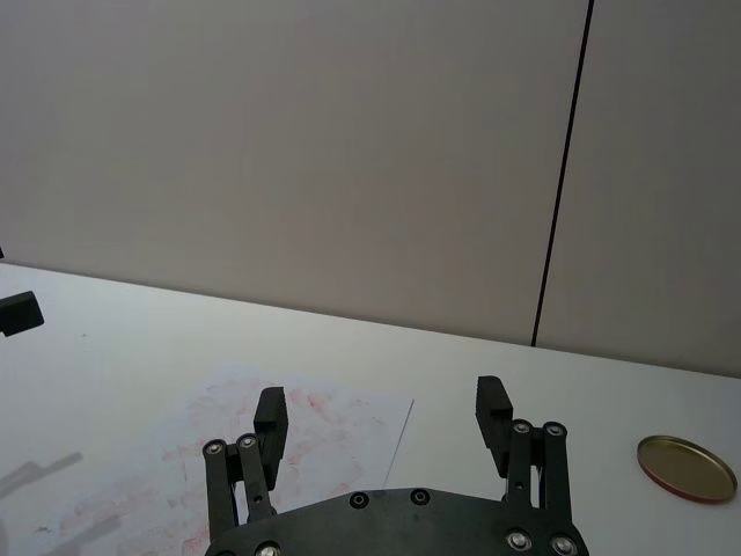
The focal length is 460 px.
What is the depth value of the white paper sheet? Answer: About 38.2 centimeters.
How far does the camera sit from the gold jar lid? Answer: That's 35.6 centimeters.
